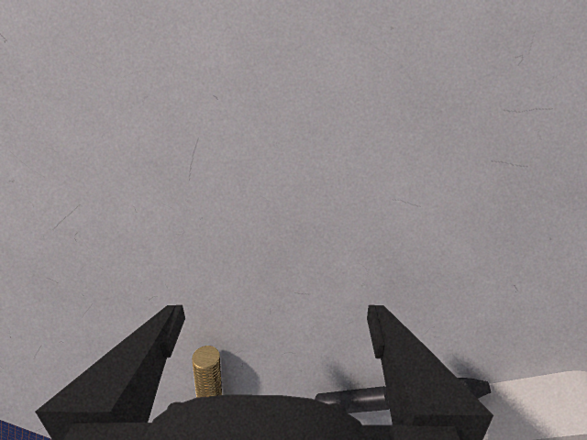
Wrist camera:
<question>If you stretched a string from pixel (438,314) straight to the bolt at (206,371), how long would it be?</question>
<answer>Around 12.9 centimeters.</answer>
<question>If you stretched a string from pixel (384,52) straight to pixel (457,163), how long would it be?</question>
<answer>Around 5.1 centimeters.</answer>
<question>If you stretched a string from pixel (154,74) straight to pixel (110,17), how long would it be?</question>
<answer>Around 2.3 centimeters.</answer>
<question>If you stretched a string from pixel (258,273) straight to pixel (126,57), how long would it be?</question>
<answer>Around 11.1 centimeters.</answer>
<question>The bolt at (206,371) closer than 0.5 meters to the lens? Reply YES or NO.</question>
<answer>YES.</answer>
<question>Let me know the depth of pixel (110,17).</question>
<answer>Around 13.1 centimeters.</answer>
